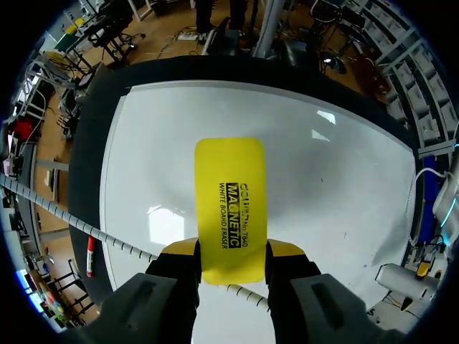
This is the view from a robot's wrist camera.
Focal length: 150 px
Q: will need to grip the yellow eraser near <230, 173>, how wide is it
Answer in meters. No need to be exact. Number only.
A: 0.04
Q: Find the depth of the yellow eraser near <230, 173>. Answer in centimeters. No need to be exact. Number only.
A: 9
